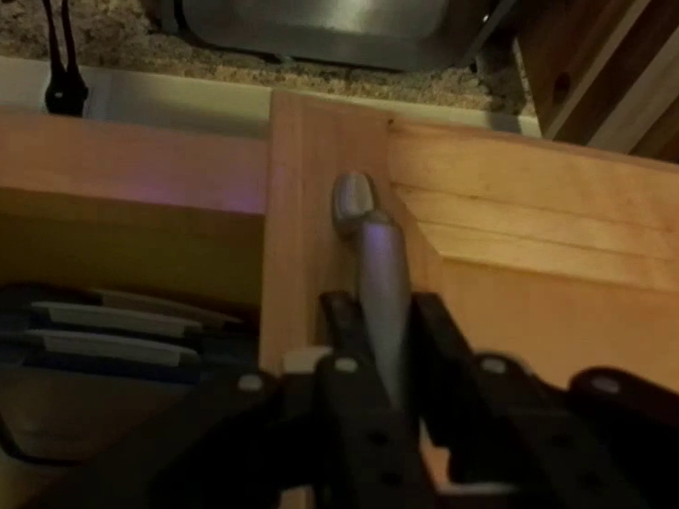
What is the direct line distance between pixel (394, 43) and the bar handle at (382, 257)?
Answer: Approximately 538 mm
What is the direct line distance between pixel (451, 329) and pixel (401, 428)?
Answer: Approximately 53 mm
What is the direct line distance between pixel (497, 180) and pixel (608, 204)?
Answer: Approximately 41 mm
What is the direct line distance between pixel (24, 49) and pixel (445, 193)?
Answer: Approximately 645 mm
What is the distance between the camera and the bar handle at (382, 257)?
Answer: Approximately 168 mm
